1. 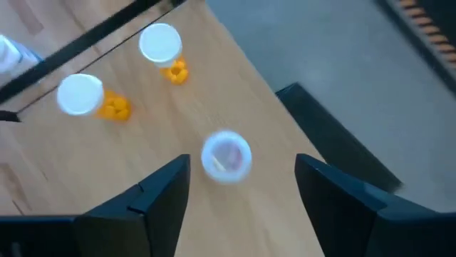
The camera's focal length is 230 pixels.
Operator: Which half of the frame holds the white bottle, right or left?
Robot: left
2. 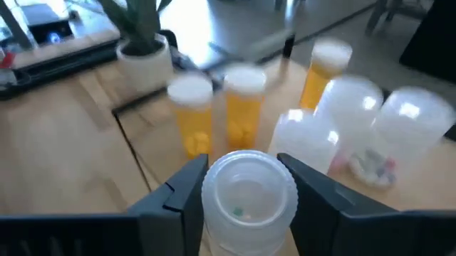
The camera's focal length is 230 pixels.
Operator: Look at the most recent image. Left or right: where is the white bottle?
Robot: right
